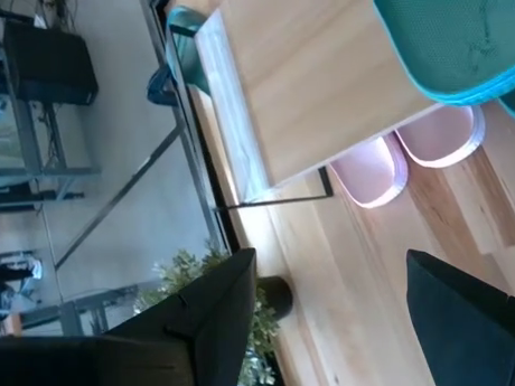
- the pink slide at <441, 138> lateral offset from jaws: right: 120 mm
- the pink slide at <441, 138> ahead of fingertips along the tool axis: 249 mm
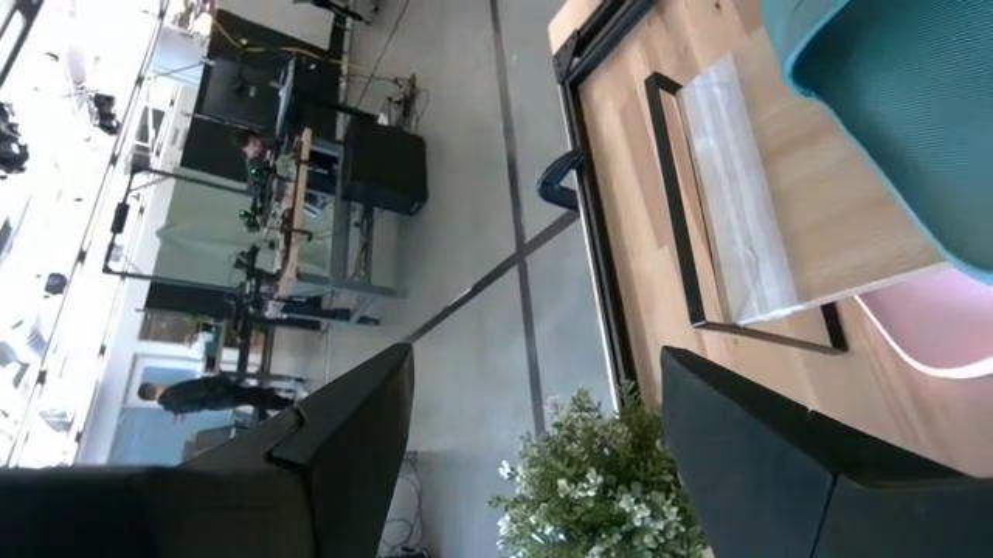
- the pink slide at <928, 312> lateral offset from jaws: right: 280 mm
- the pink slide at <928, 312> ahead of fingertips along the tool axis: 215 mm
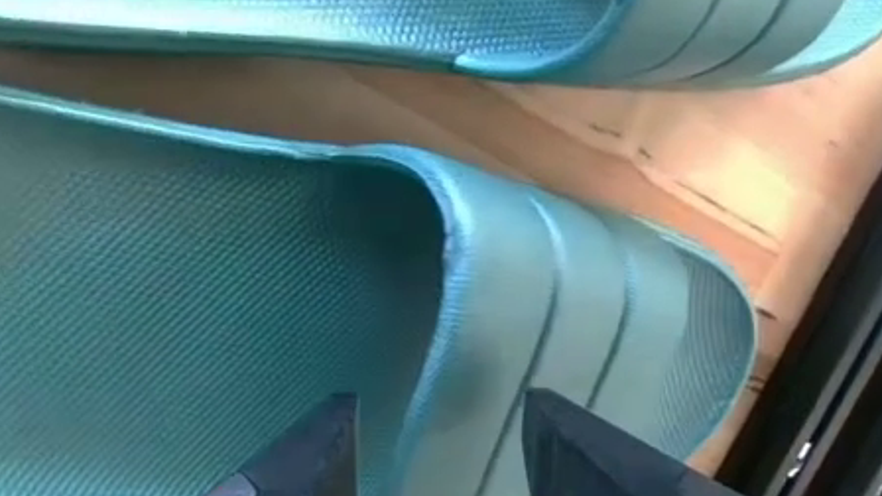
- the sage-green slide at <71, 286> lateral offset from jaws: left: 78 mm
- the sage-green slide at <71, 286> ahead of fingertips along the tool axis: 34 mm
